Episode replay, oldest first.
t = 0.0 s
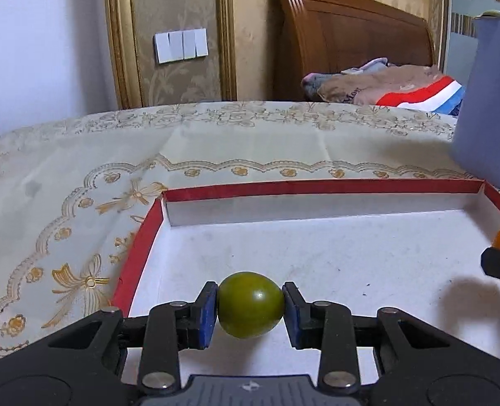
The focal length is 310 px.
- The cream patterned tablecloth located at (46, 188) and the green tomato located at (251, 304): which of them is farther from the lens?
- The cream patterned tablecloth
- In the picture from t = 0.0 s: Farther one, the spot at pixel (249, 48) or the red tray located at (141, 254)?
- The spot at pixel (249, 48)
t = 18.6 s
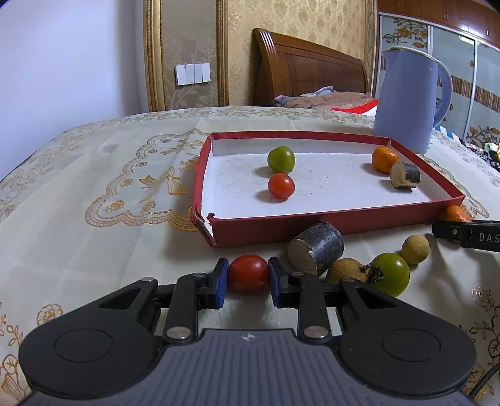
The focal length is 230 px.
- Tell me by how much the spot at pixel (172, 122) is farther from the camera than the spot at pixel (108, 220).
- 29 cm
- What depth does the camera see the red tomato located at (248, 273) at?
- 13 cm
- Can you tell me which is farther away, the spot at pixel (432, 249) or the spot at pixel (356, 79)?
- The spot at pixel (356, 79)
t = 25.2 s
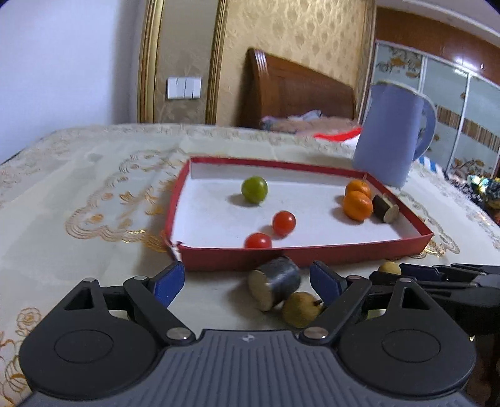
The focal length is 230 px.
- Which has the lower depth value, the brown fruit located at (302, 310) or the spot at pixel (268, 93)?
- The brown fruit located at (302, 310)
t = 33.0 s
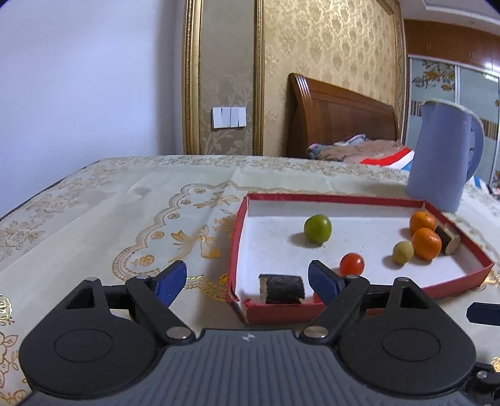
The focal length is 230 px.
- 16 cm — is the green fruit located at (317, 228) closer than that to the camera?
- No
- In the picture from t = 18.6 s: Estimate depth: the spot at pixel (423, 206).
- 19 cm
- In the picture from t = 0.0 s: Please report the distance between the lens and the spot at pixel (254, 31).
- 101 cm
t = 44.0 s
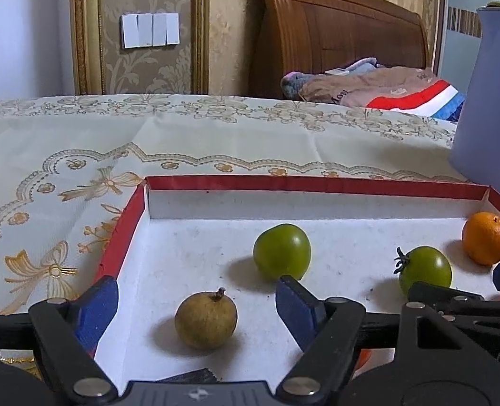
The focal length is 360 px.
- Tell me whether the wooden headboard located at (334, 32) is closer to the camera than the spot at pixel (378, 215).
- No
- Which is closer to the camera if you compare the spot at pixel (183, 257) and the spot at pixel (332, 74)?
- The spot at pixel (183, 257)
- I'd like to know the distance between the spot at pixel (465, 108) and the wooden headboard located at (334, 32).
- 109 cm
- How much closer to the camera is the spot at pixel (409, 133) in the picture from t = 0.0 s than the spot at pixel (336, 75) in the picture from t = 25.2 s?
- 150 cm
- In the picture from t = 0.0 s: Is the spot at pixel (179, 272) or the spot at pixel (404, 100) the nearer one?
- The spot at pixel (179, 272)
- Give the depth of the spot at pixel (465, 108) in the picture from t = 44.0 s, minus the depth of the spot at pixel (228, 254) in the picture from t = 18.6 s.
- 22 cm
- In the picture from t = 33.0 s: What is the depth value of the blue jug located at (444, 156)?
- 35 cm
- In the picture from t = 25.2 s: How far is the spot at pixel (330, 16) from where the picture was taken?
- 146 cm
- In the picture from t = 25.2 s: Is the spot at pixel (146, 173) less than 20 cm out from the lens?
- No
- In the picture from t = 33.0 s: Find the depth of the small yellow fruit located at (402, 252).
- 22 cm
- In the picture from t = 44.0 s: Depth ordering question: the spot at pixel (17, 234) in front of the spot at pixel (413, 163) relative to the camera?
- Yes
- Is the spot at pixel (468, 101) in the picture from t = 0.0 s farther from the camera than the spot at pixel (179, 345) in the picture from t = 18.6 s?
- Yes
